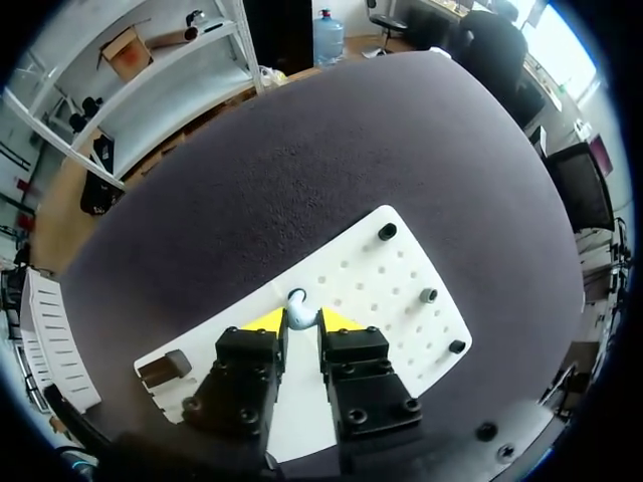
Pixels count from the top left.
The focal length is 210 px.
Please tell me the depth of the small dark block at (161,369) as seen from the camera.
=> 115 mm
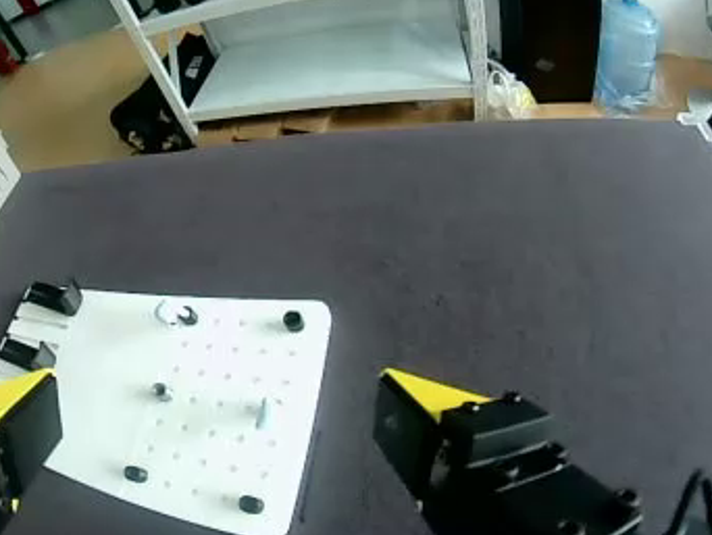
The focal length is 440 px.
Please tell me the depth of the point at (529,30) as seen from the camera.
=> 1280 mm
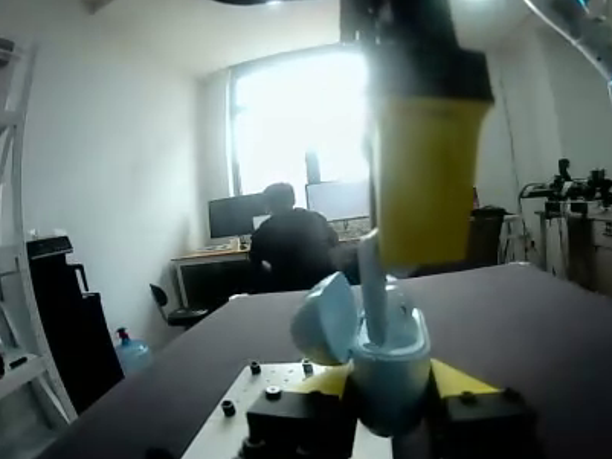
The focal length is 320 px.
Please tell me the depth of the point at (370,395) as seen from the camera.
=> 87 mm
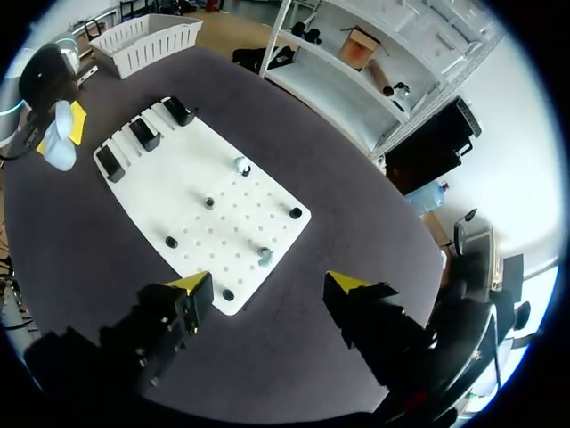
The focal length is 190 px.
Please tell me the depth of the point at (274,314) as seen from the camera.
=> 192 mm
